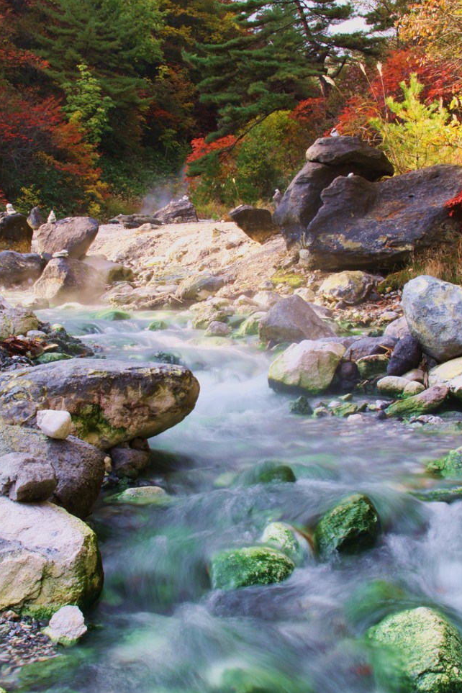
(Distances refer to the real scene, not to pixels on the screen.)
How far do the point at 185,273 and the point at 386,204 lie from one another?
4607mm

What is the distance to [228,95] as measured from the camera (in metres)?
17.0

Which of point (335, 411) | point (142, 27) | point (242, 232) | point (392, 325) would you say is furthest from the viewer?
point (142, 27)

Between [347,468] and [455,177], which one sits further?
[455,177]

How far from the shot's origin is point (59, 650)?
220cm

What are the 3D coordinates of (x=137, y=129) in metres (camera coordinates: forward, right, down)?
(23.99, -3.81, -8.78)

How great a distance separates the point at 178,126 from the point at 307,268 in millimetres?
18918

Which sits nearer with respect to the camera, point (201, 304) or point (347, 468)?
point (347, 468)

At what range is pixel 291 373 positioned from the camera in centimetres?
557

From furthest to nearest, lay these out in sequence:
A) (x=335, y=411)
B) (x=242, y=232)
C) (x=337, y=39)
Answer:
(x=337, y=39) > (x=242, y=232) > (x=335, y=411)

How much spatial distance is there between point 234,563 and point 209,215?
48.4 feet

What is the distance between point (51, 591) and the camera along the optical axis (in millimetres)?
2326

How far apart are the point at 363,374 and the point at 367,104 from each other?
26.3ft

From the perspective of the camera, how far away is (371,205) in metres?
8.95

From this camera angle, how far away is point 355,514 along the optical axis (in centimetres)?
303

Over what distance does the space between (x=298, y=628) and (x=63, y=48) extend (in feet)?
77.6

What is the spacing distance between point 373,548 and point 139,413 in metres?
1.63

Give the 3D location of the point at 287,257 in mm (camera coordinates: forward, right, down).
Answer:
(10222, 976, -1529)

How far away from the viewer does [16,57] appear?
67.8ft

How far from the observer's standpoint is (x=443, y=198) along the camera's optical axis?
27.2 ft

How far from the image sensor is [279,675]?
2.19m

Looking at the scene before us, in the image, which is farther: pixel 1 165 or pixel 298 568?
pixel 1 165

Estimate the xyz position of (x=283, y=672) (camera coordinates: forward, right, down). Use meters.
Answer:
(2.22, 0.20, 1.24)
